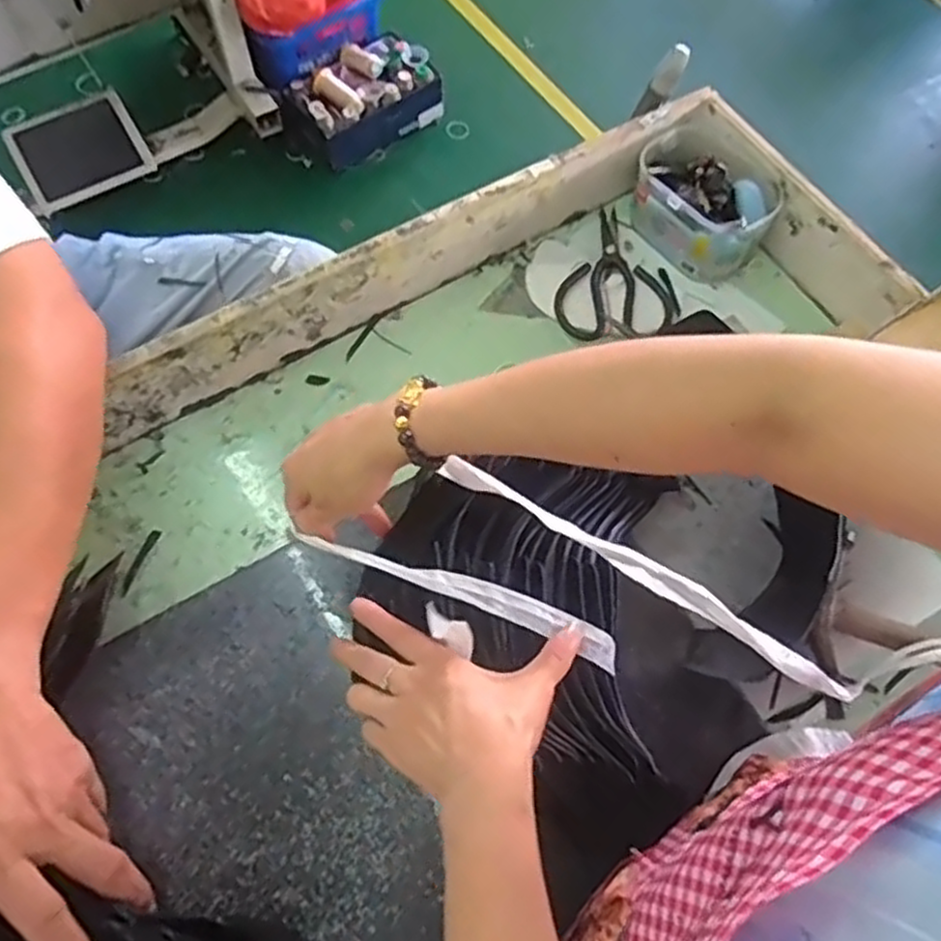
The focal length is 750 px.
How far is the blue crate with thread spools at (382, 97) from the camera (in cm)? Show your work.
Edge pixels: (288, 152), (436, 71)
True size ≈ 39.8 cm
Apparent size = √((436 - 288)² + (152 - 71)²) = 169 px
Depth = focal length × true size / apparent size = 750 × 39.8 / 169 = 176.6 cm
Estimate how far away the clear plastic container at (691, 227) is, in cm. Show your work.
Edge pixels: (639, 154), (759, 243)
True size ≈ 14.4 cm
Apparent size = √((759 - 639)² + (243 - 154)²) = 149 px
Depth = focal length × true size / apparent size = 750 × 14.4 / 149 = 72.5 cm
